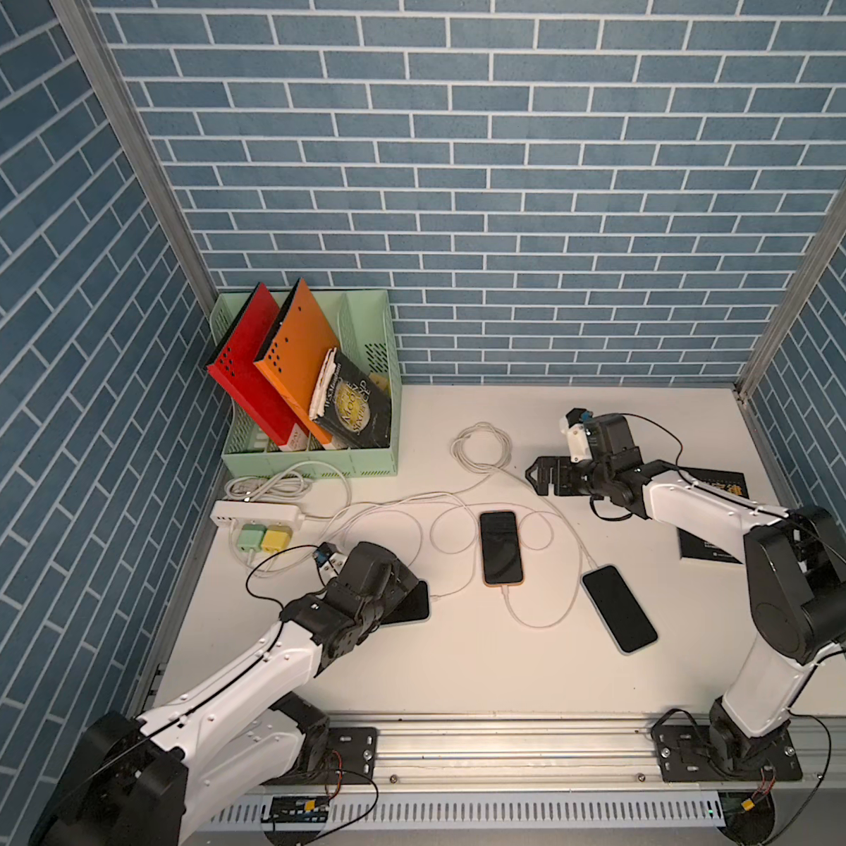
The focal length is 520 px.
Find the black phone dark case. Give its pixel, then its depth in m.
(609, 593), 0.907 m
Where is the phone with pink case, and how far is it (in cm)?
(500, 534), 96.6 cm
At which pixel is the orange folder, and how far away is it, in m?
(288, 357), 0.889 m
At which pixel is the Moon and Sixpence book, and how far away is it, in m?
(350, 405), 0.995 m
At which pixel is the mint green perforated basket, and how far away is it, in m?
(359, 324), 1.074 m
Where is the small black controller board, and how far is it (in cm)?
(283, 808), 73.5 cm
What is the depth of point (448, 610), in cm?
89.1
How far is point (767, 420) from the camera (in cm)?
120.2
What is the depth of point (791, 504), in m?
1.10
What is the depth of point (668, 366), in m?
1.24
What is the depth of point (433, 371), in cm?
124.1
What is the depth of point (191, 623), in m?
0.88
